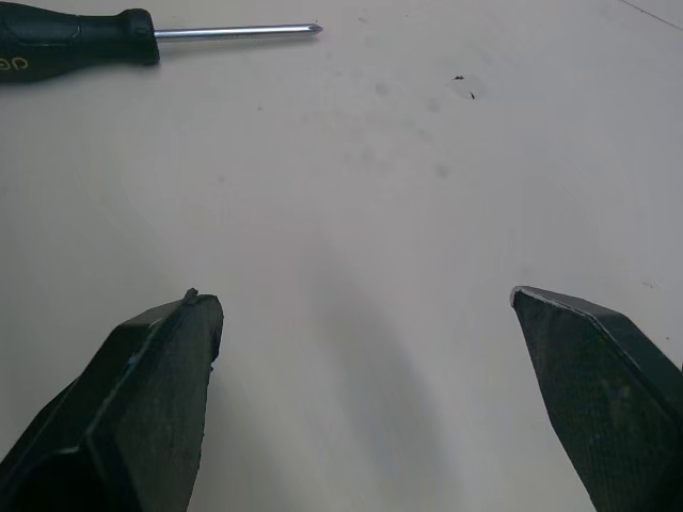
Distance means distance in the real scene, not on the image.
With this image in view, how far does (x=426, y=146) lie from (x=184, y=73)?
10.1 cm

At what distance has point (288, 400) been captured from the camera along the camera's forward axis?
120mm

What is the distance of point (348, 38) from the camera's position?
186 mm

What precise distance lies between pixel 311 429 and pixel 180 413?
0.180 ft

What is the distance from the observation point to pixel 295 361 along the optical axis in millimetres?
125

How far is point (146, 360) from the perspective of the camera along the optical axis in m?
0.063

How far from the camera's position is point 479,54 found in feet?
0.650

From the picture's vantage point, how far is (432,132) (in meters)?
0.177

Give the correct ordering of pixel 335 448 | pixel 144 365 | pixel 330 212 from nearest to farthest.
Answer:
pixel 144 365
pixel 335 448
pixel 330 212

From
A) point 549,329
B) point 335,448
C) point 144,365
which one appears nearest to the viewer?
point 144,365

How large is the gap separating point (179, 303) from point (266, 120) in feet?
0.334

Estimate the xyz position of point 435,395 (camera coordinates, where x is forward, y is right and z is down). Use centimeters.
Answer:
(12.7, 2.9, 4.2)

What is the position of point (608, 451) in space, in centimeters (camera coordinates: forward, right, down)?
(6.6, 4.3, 3.1)

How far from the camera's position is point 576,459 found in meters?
0.074

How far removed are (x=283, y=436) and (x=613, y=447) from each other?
0.265ft

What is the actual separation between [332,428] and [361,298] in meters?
0.041

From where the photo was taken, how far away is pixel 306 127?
16.6 centimetres

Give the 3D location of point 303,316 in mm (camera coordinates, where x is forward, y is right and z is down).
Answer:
(131, -12, 18)

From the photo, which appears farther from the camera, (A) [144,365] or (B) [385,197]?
(B) [385,197]

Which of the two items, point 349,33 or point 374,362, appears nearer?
point 374,362

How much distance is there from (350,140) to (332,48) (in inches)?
1.88

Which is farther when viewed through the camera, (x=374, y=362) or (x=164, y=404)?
(x=374, y=362)

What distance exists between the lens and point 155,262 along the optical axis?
12.8cm
